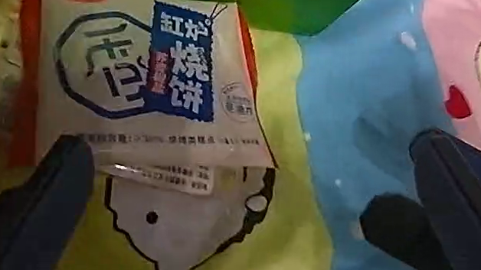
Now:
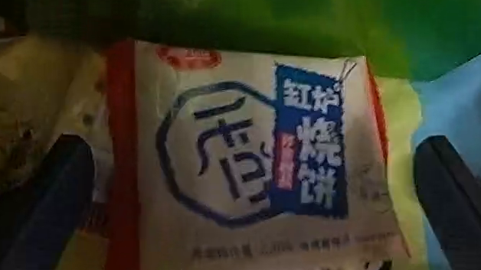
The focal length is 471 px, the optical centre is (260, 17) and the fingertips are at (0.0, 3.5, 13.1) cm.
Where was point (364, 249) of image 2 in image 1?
[228, 150]
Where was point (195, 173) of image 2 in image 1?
[83, 76]
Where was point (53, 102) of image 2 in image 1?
out of view
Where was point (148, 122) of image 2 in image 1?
[48, 39]
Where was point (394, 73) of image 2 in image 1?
[278, 27]
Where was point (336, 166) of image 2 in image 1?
[203, 81]
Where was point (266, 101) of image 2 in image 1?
[143, 27]
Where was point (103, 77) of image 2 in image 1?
[17, 11]
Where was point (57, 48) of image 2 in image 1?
out of view
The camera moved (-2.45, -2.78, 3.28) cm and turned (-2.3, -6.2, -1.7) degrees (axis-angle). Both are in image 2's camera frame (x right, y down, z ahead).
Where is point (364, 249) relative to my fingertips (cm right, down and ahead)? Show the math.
In image 1: (228, 150)
Lens distortion: too large to triangulate
Estimated depth ≈ 12.0 cm
Right of the camera ≈ 3.0 cm
Down from the camera ≈ 6.6 cm
From the fingertips = (right, down, depth) - fingertips = (3.0, 6.6, 12.0) - (0.0, 3.5, 13.1) = (3.0, 3.1, -1.1) cm
Would the fingertips close on that exact spot? no
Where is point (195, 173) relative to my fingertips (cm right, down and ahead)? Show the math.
In image 1: (83, 76)
Lens distortion: large, but it mostly cancels out here
With the camera's turn undone = (83, 76) rotated by (2.3, 6.2, 1.7) degrees = (138, 51)
Parallax in y = 51 - 173 = -122 px
Pixels from centre = 51 - 17 = 34 px
Depth = (focal length * move down - pixels from centre * move ahead) / parallax = (471 * (-2.78) - 34 * 3.28) / (-122) = (-1309.38 - 111.52) / (-122) = -1420.9 / (-122) = 11.6 cm
Right of the camera ≈ -1.7 cm
Down from the camera ≈ 4.0 cm
From the fingertips = (right, down, depth) - fingertips = (-1.7, 4.0, 11.6) - (0.0, 3.5, 13.1) = (-1.7, 0.5, -1.5) cm
Would the fingertips close on that exact spot? yes
